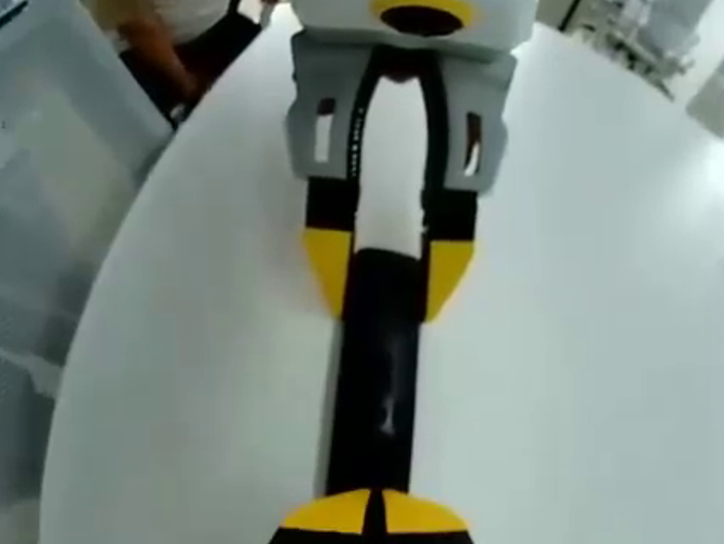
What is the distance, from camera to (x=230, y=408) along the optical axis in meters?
0.157

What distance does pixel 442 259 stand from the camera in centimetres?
15.8

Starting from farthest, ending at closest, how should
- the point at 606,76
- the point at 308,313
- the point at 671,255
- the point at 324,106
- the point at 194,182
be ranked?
the point at 606,76 > the point at 671,255 > the point at 194,182 > the point at 308,313 > the point at 324,106

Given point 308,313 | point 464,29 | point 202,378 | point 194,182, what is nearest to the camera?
point 464,29

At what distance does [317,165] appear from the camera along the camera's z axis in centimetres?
14.5

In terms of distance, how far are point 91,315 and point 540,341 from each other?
26.5 centimetres

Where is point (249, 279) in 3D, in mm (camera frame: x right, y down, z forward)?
(-61, 3, 190)

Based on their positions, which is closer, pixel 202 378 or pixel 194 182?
pixel 202 378

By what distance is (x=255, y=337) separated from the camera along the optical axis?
0.576ft

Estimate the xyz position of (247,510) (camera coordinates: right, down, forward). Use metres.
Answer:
(-0.055, 0.109, 0.135)

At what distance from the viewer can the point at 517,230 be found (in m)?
0.230

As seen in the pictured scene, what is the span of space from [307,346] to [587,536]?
7.86 inches

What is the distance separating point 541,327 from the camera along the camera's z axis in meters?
0.197

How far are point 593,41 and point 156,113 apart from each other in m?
2.647

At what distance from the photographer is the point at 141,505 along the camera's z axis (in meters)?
0.127

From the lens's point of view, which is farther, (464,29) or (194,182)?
(194,182)

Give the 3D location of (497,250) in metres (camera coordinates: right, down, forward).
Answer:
(0.085, -0.015, 0.219)

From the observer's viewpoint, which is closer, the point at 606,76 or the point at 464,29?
the point at 464,29

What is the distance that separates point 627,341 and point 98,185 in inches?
15.75

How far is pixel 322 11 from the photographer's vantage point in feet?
0.303

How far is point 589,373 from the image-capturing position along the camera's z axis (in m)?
0.187

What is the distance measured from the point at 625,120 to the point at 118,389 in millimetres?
582

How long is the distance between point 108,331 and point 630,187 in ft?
1.452
